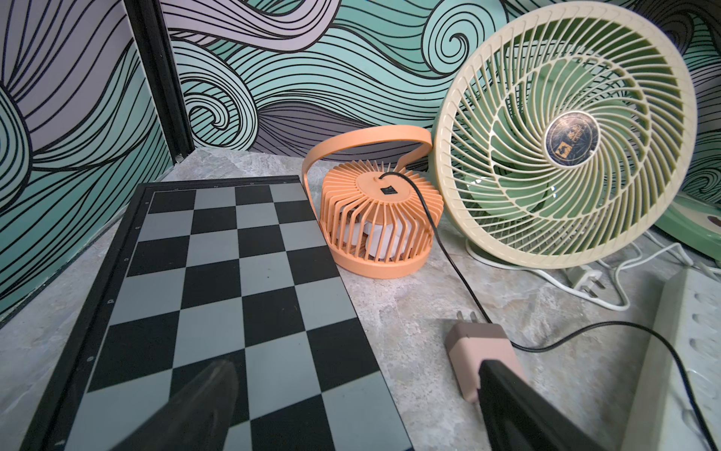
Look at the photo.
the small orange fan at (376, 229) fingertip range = 0.14 meters
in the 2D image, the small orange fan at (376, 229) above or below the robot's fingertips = above
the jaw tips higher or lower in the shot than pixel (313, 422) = higher
